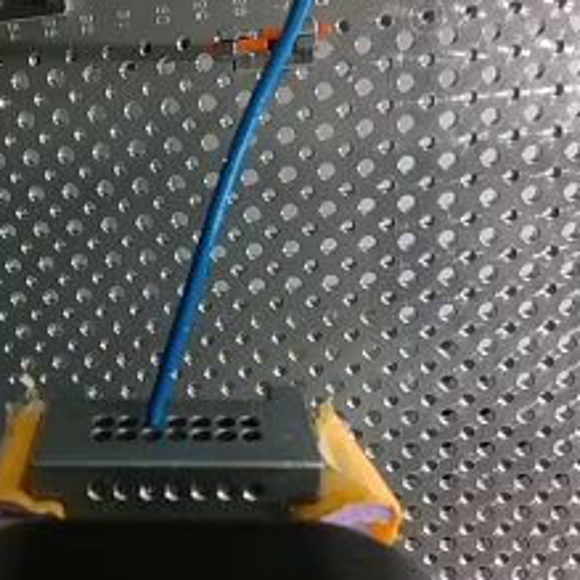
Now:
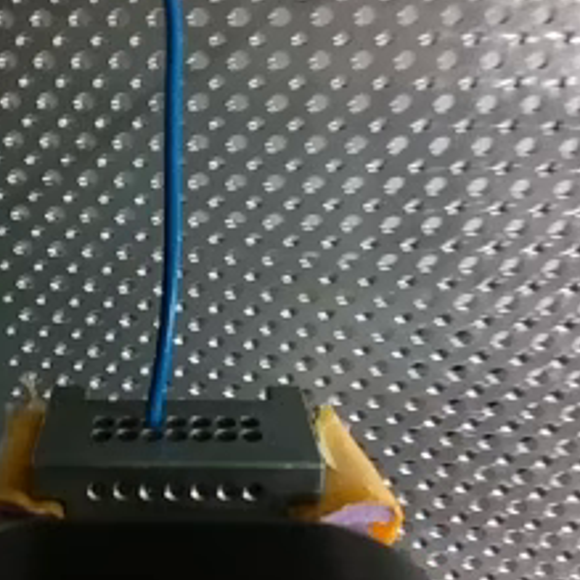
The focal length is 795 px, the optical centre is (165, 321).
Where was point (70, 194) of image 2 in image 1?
[63, 277]
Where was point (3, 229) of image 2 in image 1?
[4, 314]
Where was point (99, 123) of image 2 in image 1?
[86, 209]
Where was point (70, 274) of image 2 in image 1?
[69, 352]
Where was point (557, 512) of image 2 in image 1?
[560, 546]
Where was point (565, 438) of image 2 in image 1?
[558, 472]
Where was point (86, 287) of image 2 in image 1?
[85, 363]
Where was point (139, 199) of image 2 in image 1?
[129, 276]
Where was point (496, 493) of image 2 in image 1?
[498, 532]
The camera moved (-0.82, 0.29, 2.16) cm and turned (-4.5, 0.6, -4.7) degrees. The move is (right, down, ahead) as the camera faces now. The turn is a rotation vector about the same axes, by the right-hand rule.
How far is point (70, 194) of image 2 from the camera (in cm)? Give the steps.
In image 1: (63, 277)
Lens distortion: small
Without the rotation = (63, 277) rotated by (4.5, -0.6, 4.7) degrees = (60, 205)
Parallax in y = 205 − 194 = 11 px
Pixels from centre = 205 − 321 = -116 px
Depth = (focal length × move down − pixels from centre × move ahead) ÷ parallax = (795 × 0.29 − (-116) × 2.16) ÷ 11 = (230.55 − (-250.56)) ÷ 11 = 481.11 ÷ 11 = 43.7 cm
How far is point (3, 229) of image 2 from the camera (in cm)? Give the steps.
In image 1: (4, 314)
Lens distortion: small
Without the rotation = (4, 314) rotated by (4.5, -0.6, 4.7) degrees = (-2, 238)
Parallax in y = 238 − 229 = 9 px, too small to triangulate
Depth ≈ 44.9 cm
